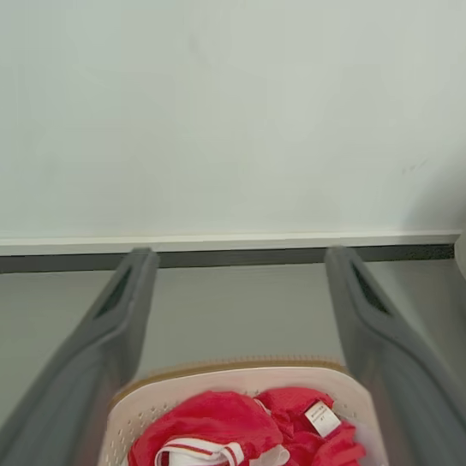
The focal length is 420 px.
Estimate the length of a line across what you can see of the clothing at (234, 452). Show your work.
Actual size ≈ 23.3 cm
Endpoints: (129, 452), (364, 452)
Apparent size = 364 - 129 = 235 px
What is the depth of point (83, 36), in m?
0.49
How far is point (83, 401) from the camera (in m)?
0.07
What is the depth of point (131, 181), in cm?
62.8
